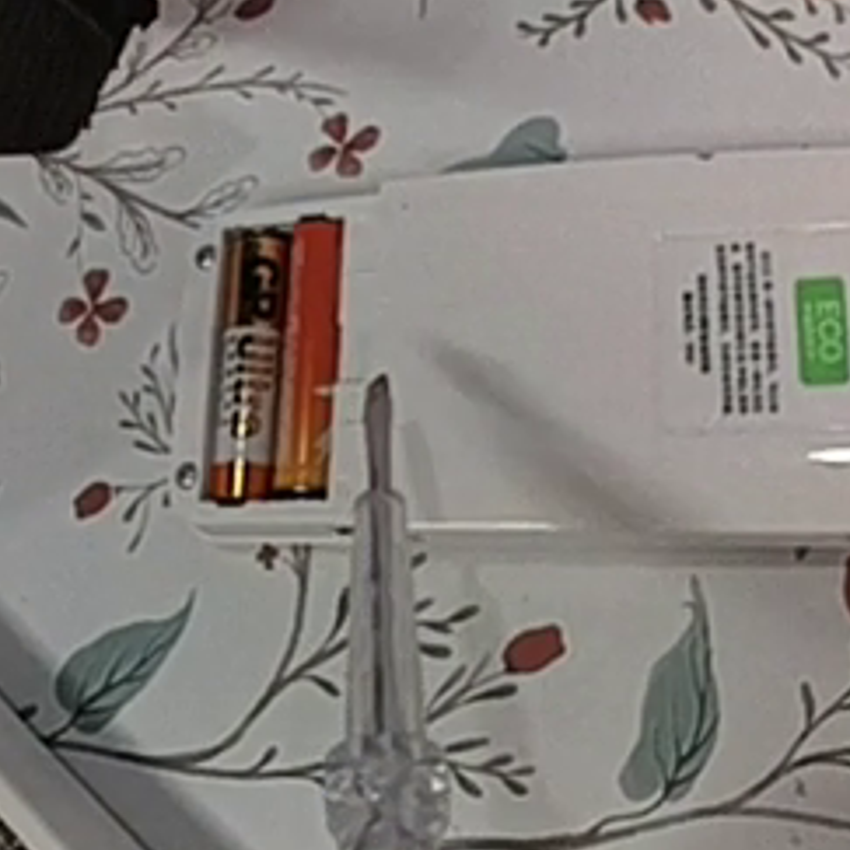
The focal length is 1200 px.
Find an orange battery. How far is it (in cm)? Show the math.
Pixel: (320, 243)
Edges: (304, 496), (318, 220)
Size in pixels = sqrt((318 - 304)^2 + (496 - 220)^2) = 276 px
Physical size ≈ 4.3 cm
Distance from the camera = focal length * physical size / size in pixels = 1200 * 4.3 / 276 = 18.7 cm
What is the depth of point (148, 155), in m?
0.213
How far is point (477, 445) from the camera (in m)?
0.166
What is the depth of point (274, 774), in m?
0.187
